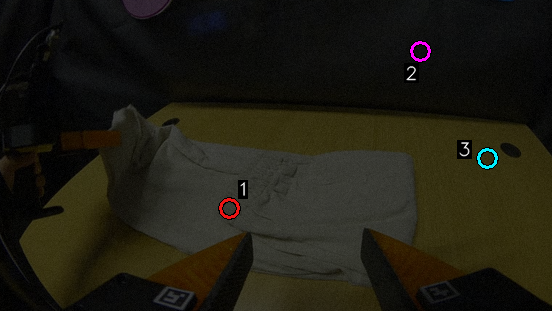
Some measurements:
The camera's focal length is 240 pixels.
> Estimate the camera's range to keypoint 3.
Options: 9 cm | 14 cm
14 cm
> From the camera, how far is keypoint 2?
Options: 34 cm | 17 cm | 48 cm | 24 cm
17 cm
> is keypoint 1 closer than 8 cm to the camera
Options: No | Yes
No
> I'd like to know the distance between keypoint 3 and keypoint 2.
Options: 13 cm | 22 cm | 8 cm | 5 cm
13 cm
